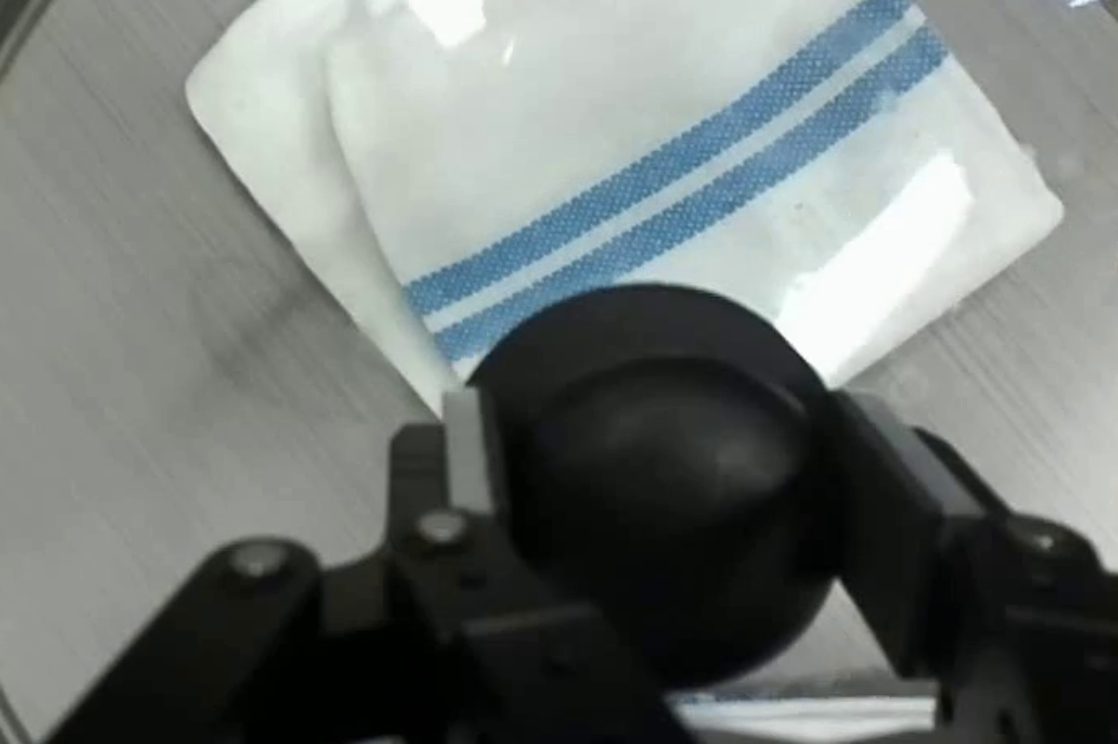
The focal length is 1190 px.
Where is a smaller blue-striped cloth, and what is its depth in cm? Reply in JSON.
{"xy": [669, 102], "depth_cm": 30.5}
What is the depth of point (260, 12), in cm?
33.0
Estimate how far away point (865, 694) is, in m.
0.303
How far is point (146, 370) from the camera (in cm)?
35.1
